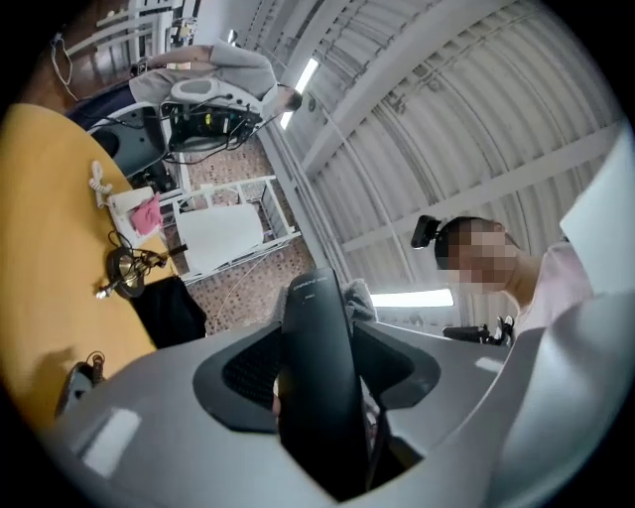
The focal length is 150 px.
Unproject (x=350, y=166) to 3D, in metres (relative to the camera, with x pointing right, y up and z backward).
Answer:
(0.575, 1.399, -2.226)

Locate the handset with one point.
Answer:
(316, 328)

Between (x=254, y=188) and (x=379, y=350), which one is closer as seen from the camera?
(x=379, y=350)

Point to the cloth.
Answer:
(359, 299)

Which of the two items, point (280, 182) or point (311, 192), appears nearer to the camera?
point (311, 192)

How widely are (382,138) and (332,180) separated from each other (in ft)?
3.872

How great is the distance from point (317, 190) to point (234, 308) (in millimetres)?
2745

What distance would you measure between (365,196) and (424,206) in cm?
91.2

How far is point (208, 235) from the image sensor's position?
28.6 centimetres

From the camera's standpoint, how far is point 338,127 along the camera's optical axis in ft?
5.710

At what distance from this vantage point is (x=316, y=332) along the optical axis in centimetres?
10.3

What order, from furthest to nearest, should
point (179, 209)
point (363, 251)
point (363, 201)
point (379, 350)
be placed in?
point (363, 251)
point (363, 201)
point (179, 209)
point (379, 350)

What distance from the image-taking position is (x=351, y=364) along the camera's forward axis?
0.092 meters

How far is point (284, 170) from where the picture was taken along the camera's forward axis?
120.43 inches

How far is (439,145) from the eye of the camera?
3.847 ft

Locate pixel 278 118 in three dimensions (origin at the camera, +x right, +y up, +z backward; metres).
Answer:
(-0.820, 2.924, -2.593)

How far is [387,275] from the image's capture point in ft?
7.791

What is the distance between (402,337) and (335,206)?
2942 mm

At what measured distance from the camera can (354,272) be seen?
3.020 metres
